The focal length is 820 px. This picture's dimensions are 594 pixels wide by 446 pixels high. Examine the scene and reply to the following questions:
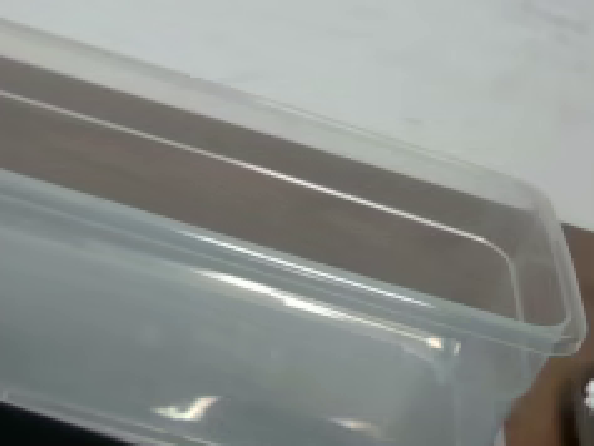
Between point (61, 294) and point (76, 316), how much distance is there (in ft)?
0.034

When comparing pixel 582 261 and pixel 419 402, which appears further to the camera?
pixel 582 261

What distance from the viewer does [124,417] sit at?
317 millimetres

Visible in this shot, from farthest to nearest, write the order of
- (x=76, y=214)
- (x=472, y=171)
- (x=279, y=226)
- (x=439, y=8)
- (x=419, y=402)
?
1. (x=439, y=8)
2. (x=279, y=226)
3. (x=472, y=171)
4. (x=419, y=402)
5. (x=76, y=214)

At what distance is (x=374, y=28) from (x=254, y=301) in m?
0.342

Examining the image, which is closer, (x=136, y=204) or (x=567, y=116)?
(x=136, y=204)

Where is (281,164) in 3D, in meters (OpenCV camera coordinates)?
(-0.006, -0.028, 0.400)

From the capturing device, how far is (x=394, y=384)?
0.290m

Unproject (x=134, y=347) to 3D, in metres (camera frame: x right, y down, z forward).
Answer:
(-0.059, 0.045, 0.299)

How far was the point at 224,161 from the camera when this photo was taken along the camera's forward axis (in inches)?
15.96

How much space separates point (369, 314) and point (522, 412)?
0.162 meters

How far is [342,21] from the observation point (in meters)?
0.577

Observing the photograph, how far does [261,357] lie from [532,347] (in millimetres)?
96

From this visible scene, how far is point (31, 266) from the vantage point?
288mm

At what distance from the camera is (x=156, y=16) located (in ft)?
1.952

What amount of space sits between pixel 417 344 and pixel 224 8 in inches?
14.70

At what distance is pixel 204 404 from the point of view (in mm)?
310

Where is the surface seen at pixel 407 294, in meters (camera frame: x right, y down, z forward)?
(0.037, 0.024, 0.270)

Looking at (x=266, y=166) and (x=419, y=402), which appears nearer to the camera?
(x=419, y=402)

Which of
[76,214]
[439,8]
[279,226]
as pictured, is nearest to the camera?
[76,214]

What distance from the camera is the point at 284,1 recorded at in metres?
0.577

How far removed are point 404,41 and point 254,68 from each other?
109 millimetres

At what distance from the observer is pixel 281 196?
40.7 cm
